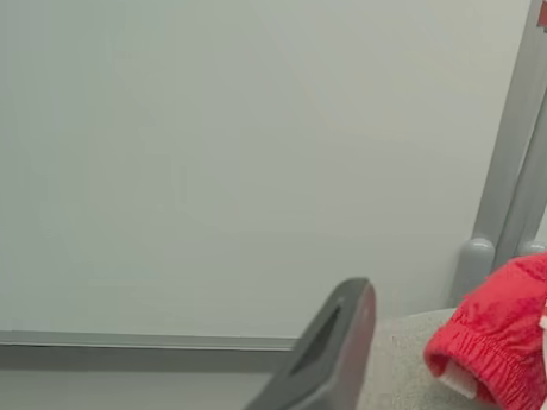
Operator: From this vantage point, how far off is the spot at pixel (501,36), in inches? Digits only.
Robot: 19.7
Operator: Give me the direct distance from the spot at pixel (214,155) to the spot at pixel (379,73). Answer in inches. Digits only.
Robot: 6.7
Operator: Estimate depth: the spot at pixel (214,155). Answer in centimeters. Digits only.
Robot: 58.6
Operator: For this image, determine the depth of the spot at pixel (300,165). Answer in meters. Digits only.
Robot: 0.583
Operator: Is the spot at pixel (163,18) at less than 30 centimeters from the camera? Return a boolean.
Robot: False
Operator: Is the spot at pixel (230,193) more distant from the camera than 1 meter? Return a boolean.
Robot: False
